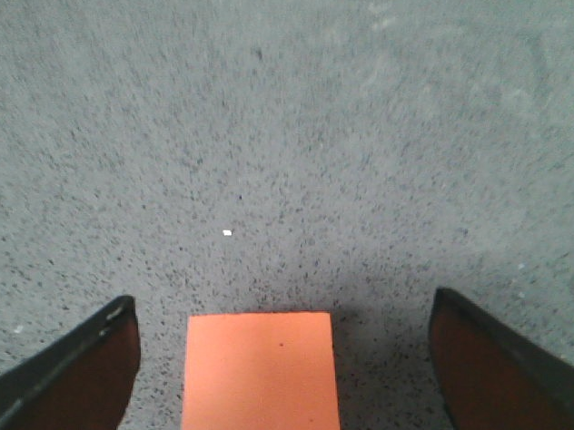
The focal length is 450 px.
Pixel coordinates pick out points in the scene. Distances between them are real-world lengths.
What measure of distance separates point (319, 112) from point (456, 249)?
134 millimetres

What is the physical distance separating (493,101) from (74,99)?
12.11 inches

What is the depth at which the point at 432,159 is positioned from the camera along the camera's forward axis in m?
0.31

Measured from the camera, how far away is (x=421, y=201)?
293 millimetres

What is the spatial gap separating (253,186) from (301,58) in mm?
124

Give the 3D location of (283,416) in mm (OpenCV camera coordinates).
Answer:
(-1, 76, 172)

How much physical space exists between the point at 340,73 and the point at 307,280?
170 millimetres

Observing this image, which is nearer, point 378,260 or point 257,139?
point 378,260

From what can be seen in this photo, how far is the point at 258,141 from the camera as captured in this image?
0.31m

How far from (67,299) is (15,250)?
0.05 meters

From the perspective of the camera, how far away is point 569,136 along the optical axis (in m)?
0.33

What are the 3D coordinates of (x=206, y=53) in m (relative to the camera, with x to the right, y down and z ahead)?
(-0.063, -0.126, 0.348)

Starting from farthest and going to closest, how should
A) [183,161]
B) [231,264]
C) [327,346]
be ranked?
1. [183,161]
2. [231,264]
3. [327,346]

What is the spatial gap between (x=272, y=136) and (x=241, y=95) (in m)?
0.04

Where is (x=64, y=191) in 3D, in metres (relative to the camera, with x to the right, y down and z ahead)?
(-0.141, -0.015, 0.283)

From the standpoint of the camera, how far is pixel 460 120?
0.33 metres

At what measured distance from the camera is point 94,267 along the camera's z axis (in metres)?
0.26

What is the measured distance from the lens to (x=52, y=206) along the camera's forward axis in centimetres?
27.8

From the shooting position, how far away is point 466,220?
11.36 inches

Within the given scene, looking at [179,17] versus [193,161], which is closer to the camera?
[193,161]

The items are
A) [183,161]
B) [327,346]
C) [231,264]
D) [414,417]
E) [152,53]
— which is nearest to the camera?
[327,346]

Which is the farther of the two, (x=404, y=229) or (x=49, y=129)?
(x=49, y=129)

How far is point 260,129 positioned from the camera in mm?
315
